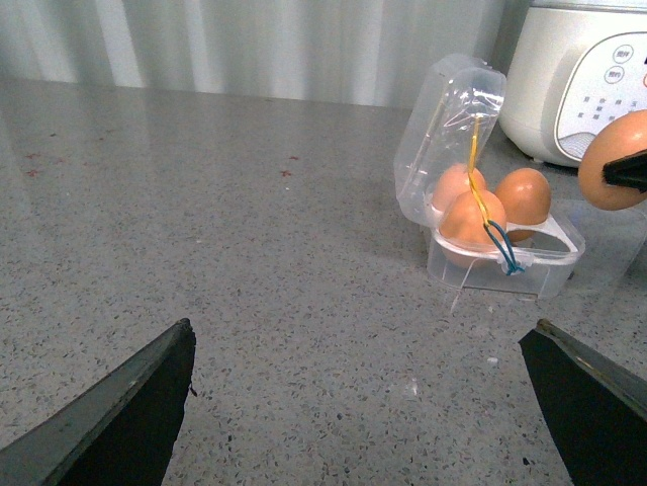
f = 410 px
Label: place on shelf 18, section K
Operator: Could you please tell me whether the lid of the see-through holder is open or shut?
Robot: It is open.
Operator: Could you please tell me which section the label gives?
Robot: Section K
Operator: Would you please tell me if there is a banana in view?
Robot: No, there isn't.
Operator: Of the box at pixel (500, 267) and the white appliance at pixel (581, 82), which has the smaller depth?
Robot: The box
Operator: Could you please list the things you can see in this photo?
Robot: There are brown eggs, a clear plastic container with yellow and blue ties, a white appliance with buttons, and dark gripper fingers on a grey speckled surface.
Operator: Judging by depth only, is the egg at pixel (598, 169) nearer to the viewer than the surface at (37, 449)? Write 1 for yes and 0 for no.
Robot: 0
